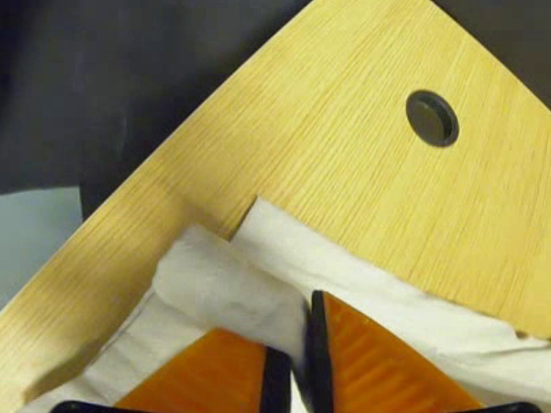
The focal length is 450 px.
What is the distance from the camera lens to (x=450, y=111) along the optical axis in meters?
0.36

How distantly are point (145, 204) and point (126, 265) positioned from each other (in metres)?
0.04

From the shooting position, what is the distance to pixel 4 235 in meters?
0.86

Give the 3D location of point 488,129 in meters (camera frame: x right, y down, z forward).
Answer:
(0.203, -0.076, 0.374)

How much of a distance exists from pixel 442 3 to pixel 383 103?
0.598 ft

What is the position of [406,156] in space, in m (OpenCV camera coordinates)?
(0.103, -0.042, 0.330)

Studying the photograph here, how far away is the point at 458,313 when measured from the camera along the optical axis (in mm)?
298

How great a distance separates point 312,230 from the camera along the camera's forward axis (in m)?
0.28

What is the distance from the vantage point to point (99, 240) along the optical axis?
23.2 centimetres

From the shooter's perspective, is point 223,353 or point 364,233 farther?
point 364,233

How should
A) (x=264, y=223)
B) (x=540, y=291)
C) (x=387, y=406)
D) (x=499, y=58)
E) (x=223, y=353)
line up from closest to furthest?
(x=387, y=406)
(x=223, y=353)
(x=264, y=223)
(x=540, y=291)
(x=499, y=58)

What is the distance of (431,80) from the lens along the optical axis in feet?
1.20

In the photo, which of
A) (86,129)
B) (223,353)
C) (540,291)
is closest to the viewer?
(223,353)

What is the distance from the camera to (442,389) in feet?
0.30

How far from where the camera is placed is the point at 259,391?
0.312ft

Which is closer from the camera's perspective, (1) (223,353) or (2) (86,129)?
(1) (223,353)

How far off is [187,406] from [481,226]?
1.030 feet

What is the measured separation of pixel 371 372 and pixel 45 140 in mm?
709

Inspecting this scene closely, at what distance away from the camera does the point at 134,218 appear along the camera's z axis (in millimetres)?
243

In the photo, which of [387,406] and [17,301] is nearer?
[387,406]

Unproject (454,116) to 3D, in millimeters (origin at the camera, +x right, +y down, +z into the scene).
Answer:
(161, -86, 362)

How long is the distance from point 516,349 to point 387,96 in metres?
0.27

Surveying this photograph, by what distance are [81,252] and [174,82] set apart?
0.870 feet
